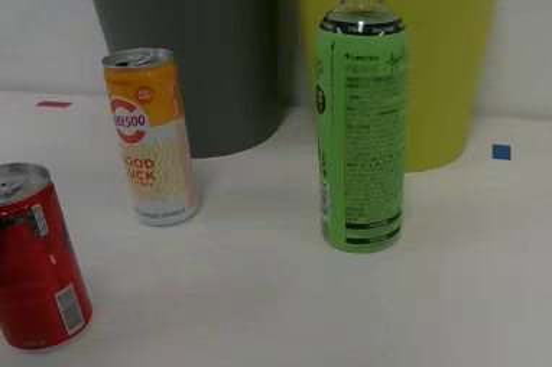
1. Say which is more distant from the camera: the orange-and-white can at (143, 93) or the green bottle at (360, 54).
orange-and-white can
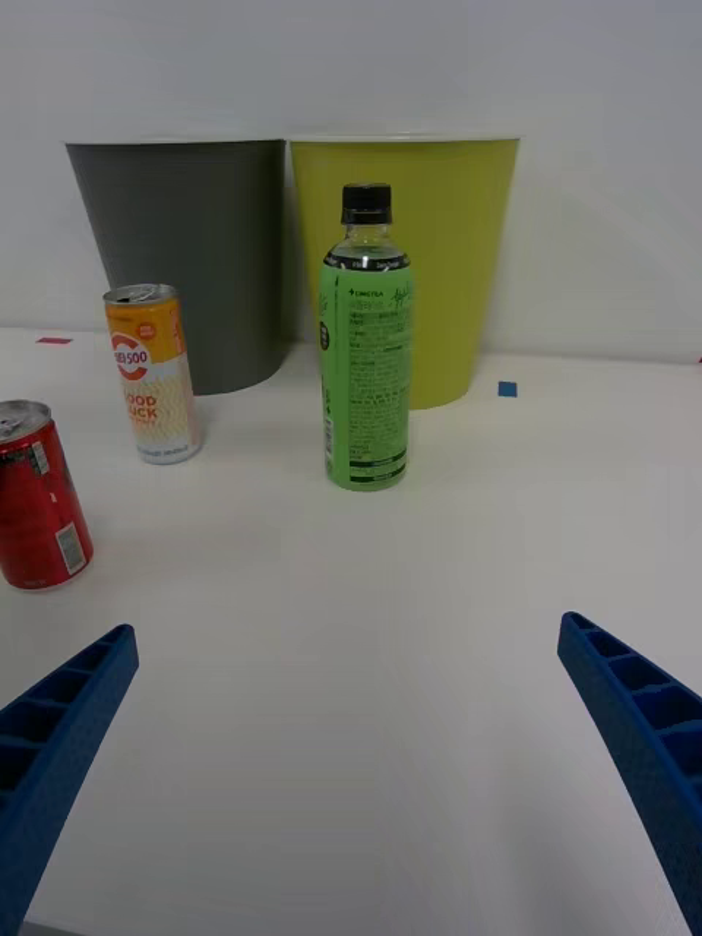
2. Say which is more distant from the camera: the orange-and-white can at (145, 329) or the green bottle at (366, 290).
orange-and-white can
